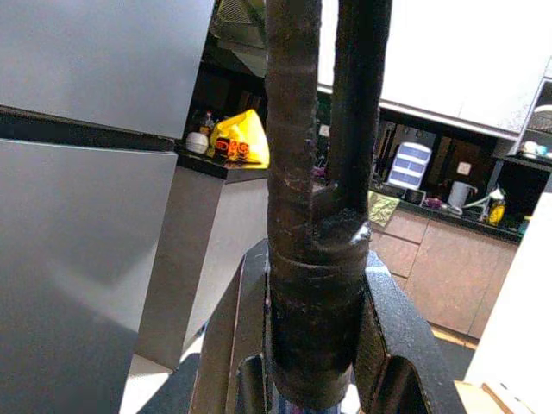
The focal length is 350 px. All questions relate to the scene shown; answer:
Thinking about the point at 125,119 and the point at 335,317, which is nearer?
the point at 335,317

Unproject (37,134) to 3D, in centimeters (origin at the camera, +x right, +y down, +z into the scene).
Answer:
(-34.0, -10.0, 49.7)

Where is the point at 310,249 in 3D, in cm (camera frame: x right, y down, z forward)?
(0.6, 0.8, 6.3)

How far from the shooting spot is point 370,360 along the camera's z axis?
0.071 metres

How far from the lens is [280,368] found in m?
0.082

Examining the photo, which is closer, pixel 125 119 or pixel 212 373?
pixel 212 373

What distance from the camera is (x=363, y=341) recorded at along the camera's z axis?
0.075 metres

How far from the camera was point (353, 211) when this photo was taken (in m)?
0.072

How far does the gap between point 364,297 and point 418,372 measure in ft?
0.063

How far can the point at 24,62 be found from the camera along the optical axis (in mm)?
448

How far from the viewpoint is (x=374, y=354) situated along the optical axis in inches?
2.71

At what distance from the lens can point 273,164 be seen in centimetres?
6.0

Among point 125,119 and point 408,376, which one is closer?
point 408,376

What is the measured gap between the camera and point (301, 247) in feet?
0.207

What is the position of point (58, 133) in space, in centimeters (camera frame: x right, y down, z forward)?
(-33.2, -11.0, 53.2)

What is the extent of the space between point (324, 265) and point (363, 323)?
0.067 ft

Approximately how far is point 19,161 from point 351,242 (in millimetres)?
545

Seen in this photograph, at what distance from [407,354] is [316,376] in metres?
0.025

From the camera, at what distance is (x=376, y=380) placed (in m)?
0.068

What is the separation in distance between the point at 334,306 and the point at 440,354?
0.021 metres
